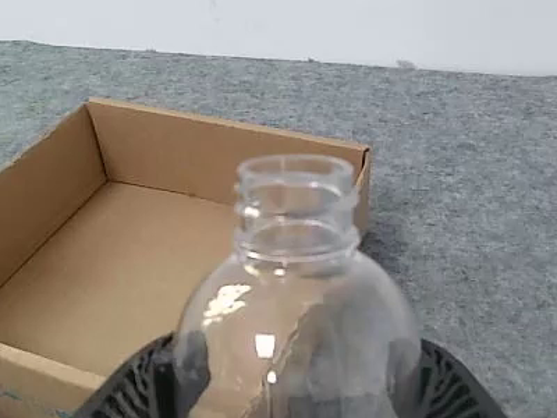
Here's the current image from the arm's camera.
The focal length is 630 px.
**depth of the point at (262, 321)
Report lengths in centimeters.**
~10.9 cm.

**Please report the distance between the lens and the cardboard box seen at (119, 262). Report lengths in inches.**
~12.3 in.

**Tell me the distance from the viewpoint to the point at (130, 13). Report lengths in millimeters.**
~479 mm.

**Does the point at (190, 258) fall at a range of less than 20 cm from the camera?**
No.

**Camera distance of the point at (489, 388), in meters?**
~0.242 m.

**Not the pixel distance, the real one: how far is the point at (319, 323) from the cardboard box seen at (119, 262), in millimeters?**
~221 mm.

